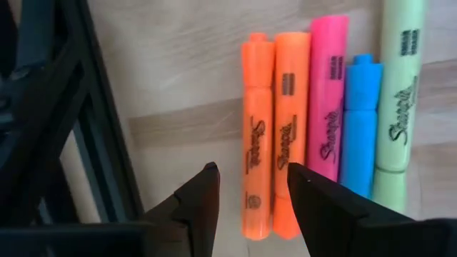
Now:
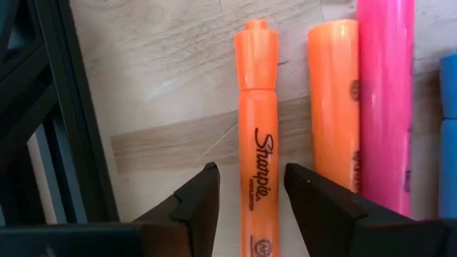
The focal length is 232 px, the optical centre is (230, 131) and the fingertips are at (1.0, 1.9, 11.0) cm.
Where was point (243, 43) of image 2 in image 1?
[248, 52]
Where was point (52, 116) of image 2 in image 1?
[84, 104]
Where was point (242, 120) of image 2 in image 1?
[246, 109]
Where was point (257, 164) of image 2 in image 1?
[252, 142]
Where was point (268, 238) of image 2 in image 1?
[258, 193]
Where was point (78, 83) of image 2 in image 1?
[102, 74]
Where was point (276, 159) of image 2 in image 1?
[268, 138]
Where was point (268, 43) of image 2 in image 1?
[267, 52]
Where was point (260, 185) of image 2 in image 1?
[253, 157]
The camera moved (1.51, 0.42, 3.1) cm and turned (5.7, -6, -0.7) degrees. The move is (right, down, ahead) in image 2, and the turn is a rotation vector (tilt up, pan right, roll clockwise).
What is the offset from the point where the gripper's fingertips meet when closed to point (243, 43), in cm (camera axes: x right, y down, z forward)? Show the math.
Same point in image 1: (248, 52)
Lens distortion: small
Corrected for the turn = (248, 52) rotated by (-5.7, 6, 0.7) degrees = (273, 76)
Parallax in y = 76 - 43 = 33 px
Pixels from centre = 76 - 131 = -55 px
Depth = (focal length * move down - pixels from centre * move ahead) / parallax = (232 * 0.42 - (-55) * 3.1) / 33 = (97.44 - (-170.5)) / 33 = 267.94 / 33 = 8.1 cm
Right of the camera = (x - centre x) * depth / focal length = (243 - 230) * 8.1 / 232 = 0.5 cm
Down from the camera = (y - centre y) * depth / focal length = (43 - 131) * 8.1 / 232 = -3.1 cm
Offset = (right, down, depth) - fingertips = (0.5, -3.1, 8.1) - (1.0, 1.9, 11.0) = (-0.5, -5.0, -2.9) cm
Between the fingers? no
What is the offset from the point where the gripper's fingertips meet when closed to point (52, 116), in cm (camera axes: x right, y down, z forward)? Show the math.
Same point in image 1: (84, 104)
Lens distortion: small
Corrected for the turn = (84, 104) rotated by (-5.7, 6, 0.7) degrees = (117, 127)
Parallax in x = 117 - 52 = 65 px
Pixels from centre = 117 - 230 = -113 px
Depth = (focal length * move right - pixels from centre * move ahead) / parallax = (232 * 1.51 - (-113) * 3.1) / 65 = (350.32 - (-350.3)) / 65 = 700.62 / 65 = 10.8 cm
Right of the camera = (x - centre x) * depth / focal length = (52 - 230) * 10.8 / 232 = -8.3 cm
Down from the camera = (y - centre y) * depth / focal length = (116 - 131) * 10.8 / 232 = -0.7 cm
Offset = (right, down, depth) - fingertips = (-8.3, -0.7, 10.8) - (1.0, 1.9, 11.0) = (-9.3, -2.6, -0.2) cm
Between the fingers? no
